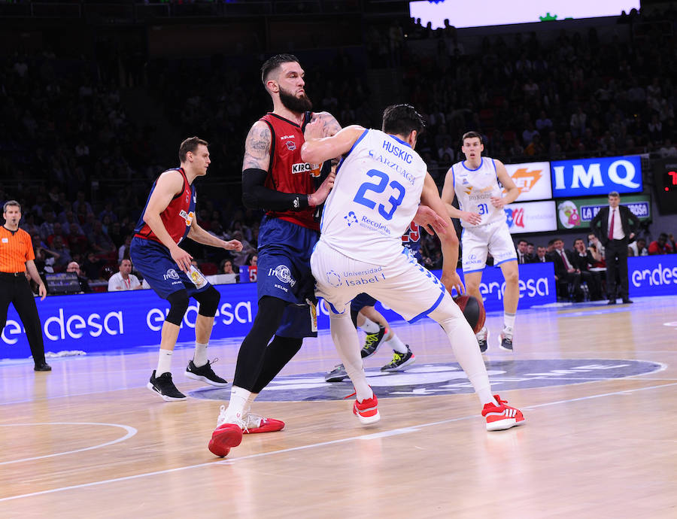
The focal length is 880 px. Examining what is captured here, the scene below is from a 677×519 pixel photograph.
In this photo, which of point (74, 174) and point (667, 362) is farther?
point (74, 174)

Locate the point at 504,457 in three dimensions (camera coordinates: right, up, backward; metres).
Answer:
(0.70, -0.83, -3.71)

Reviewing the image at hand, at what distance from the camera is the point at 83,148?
2175 cm

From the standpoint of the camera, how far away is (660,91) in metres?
25.5

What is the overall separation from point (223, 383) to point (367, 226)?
3321 millimetres

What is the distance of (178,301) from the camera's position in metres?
7.04

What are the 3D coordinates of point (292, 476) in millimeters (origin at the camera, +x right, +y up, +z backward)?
(-187, -890, -3623)

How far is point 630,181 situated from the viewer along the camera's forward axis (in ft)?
78.0

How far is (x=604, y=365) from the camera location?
272 inches

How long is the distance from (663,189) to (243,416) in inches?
847

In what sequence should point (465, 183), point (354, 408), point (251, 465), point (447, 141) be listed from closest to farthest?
point (251, 465)
point (354, 408)
point (465, 183)
point (447, 141)

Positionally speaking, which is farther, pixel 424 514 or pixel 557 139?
pixel 557 139

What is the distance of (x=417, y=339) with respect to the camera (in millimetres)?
11375

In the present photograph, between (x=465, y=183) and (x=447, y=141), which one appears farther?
(x=447, y=141)

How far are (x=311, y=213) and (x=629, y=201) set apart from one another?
21.0m

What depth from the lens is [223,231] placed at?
66.0ft

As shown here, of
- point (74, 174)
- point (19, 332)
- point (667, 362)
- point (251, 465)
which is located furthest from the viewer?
point (74, 174)

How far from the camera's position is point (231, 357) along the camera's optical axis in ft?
33.7

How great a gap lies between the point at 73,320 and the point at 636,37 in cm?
2115

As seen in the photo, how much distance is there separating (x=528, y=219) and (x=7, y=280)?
53.3 feet

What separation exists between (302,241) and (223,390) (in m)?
2.71

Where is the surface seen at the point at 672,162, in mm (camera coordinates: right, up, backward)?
(8876, 2566, -23453)

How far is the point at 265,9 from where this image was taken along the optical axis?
27031 mm
